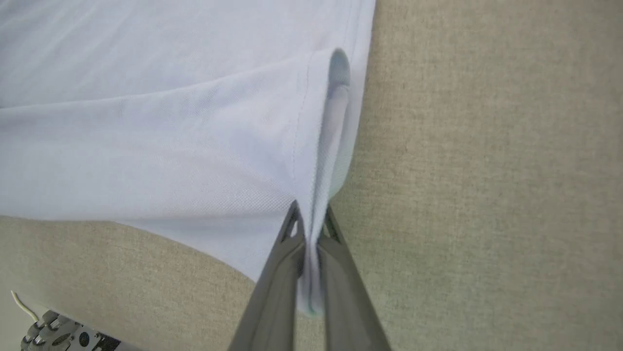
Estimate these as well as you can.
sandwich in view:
0
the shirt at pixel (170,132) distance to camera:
6.3 in
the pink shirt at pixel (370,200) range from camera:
not found
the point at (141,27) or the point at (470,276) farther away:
the point at (141,27)
